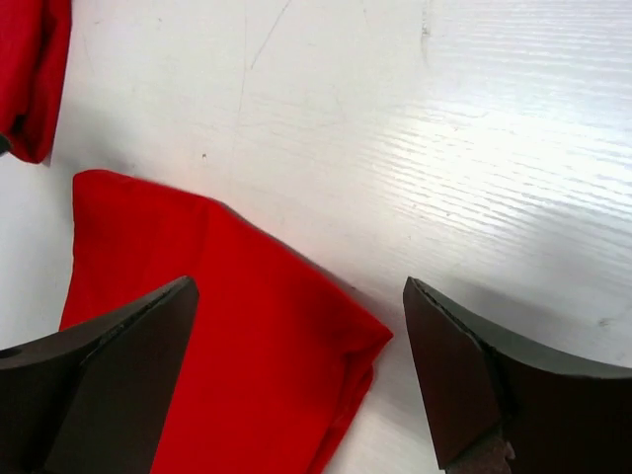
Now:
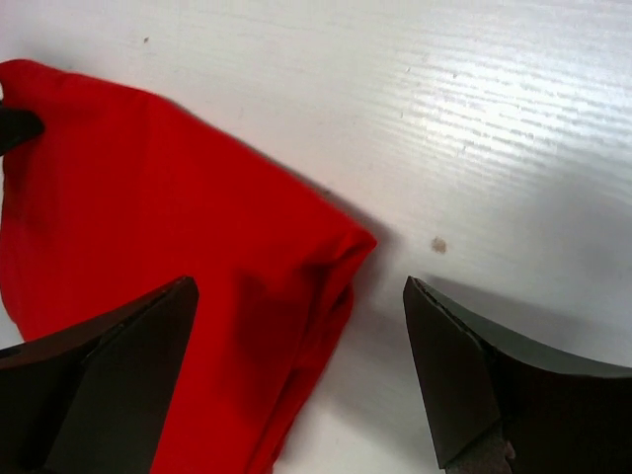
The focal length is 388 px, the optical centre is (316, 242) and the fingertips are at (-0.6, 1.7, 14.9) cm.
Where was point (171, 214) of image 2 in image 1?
[223, 298]
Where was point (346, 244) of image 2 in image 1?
[370, 335]
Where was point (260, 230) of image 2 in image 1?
[300, 317]
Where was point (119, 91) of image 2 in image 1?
[180, 195]
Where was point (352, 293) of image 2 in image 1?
[372, 371]
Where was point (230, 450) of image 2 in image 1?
out of view
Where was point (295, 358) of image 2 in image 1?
[331, 420]
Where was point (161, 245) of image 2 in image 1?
[213, 321]
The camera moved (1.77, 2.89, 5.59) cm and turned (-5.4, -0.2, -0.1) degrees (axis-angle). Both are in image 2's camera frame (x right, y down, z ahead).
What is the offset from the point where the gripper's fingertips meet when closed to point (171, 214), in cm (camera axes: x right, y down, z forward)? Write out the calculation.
Match in image 1: (223, 298)
Lens distortion: small
Corrected for the turn = (223, 298) rotated by (5.4, 0.2, 0.1) degrees = (225, 261)
Shift in x = 225 - 171 = 54 px
Pixels from centre = 225 - 316 = -91 px
Depth = (focal length × move right - pixels from centre × move ahead) / shift = (388 × 1.77 - (-91) × 5.59) / 54 = (686.76 - (-508.69)) / 54 = 1195.45 / 54 = 22.1 cm
Right of the camera = (x - centre x) × depth / focal length = (171 - 316) × 22.1 / 388 = -8.3 cm
Down from the camera = (y - centre y) × depth / focal length = (214 - 242) × 22.1 / 388 = -1.6 cm
From the fingertips = (right, down, depth) - fingertips = (-8.3, -1.6, 22.1) - (-0.6, 1.7, 14.9) = (-7.7, -3.3, 7.2) cm
Between the fingers? no
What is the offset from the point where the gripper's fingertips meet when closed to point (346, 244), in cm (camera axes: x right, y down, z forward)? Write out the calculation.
Match in image 1: (370, 335)
Lens distortion: small
Corrected for the turn = (370, 335) rotated by (5.4, 0.2, 0.1) degrees = (370, 297)
Shift in y = 297 - 244 = 53 px
Pixels from centre = 297 - 242 = 55 px
Depth = (focal length × move down - pixels from centre × move ahead) / shift = (388 × 2.89 - 55 × 5.59) / 53 = (1121.32 - 307.45) / 53 = 813.87 / 53 = 15.4 cm
Right of the camera = (x - centre x) × depth / focal length = (346 - 316) × 15.4 / 388 = 1.2 cm
Down from the camera = (y - centre y) × depth / focal length = (244 - 242) × 15.4 / 388 = 0.1 cm
From the fingertips = (right, down, depth) - fingertips = (1.2, 0.1, 15.4) - (-0.6, 1.7, 14.9) = (1.8, -1.6, 0.5) cm
Between the fingers? maybe
